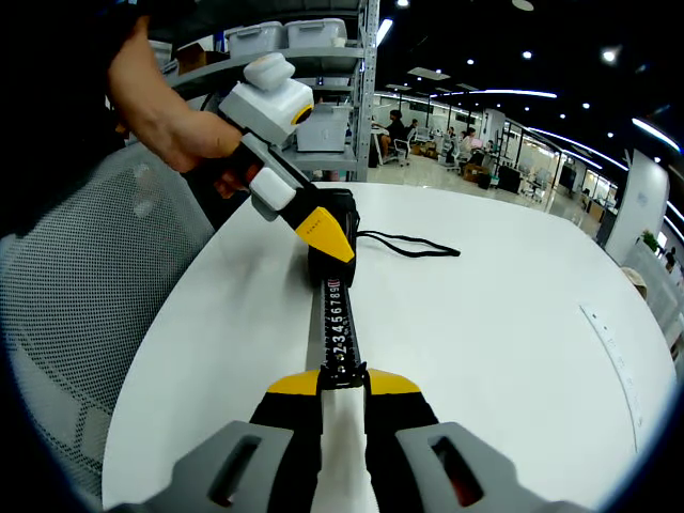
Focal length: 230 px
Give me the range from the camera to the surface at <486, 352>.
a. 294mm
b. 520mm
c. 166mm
c. 166mm
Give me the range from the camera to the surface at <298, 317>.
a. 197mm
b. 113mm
a. 197mm
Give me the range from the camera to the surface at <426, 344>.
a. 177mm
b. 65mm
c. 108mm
a. 177mm
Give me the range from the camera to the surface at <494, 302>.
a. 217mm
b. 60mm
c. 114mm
a. 217mm
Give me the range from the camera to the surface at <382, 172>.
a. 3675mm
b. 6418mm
a. 3675mm
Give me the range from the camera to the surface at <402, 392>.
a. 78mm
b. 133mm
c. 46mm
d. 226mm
a. 78mm
